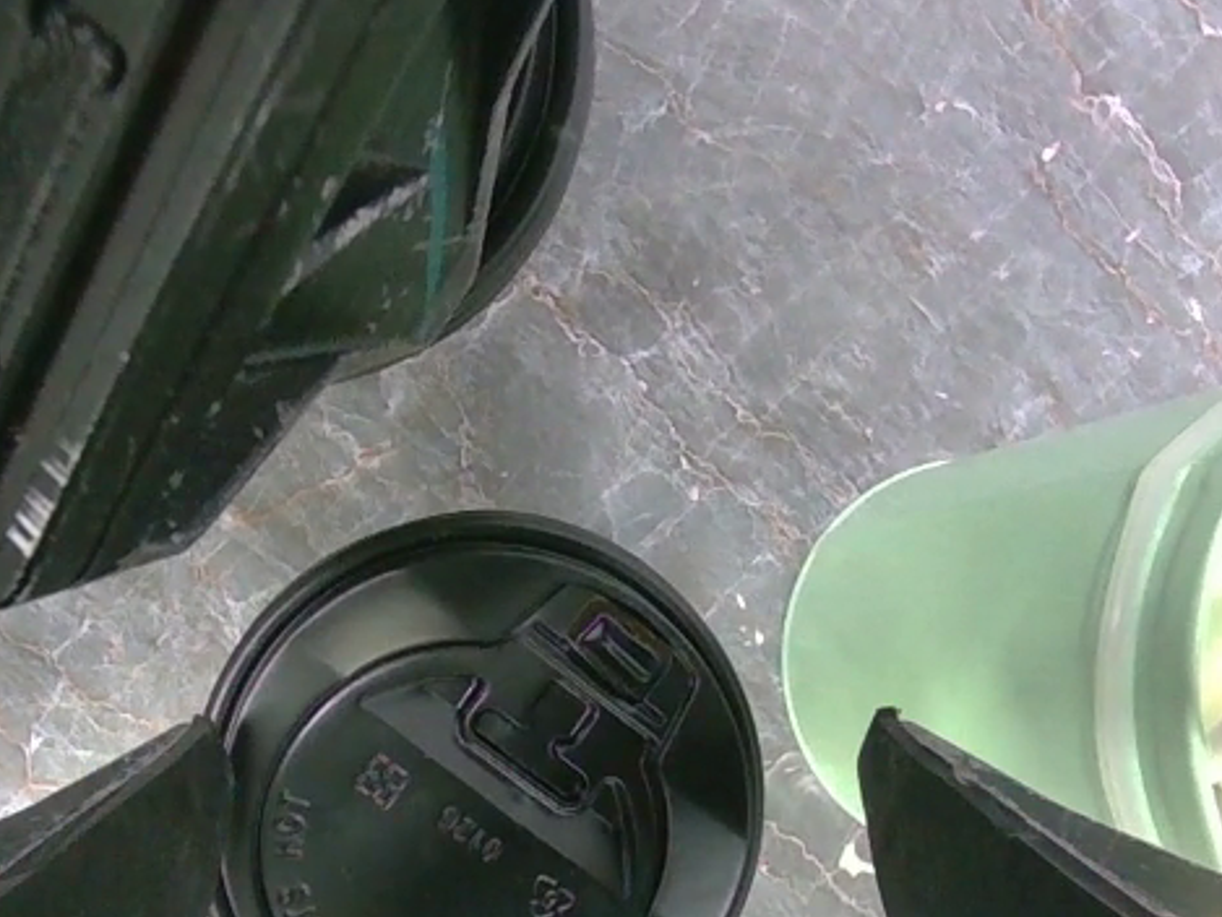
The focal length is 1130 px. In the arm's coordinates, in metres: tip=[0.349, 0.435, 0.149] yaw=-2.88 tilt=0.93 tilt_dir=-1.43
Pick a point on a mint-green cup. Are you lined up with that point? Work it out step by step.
Mint-green cup: pixel (1001, 590)
Spot straight below the gripper: (526, 736)
Offset right in the image ~ 0.083 m
Offset up in the image ~ 0.022 m
Image right, in the arm's axes = (cos(yaw), sin(yaw)) = (cos(-2.88), sin(-2.88)) = (-0.966, -0.259)
Image up, in the arm's axes = (-sin(yaw), cos(yaw)) = (0.259, -0.966)
Move = offset right * image right + offset up * image up = 0.083 * (-0.966, -0.259) + 0.022 * (0.259, -0.966) = (-0.074, -0.043) m
Goal = tip + move = (0.349, 0.435) + (-0.074, -0.043) = (0.275, 0.392) m
Distance to move = sqrt((-0.074)**2 + (-0.043)**2) = 0.086 m
Lined up (within 0.02 m)? 0.086 >= 0.02, so no
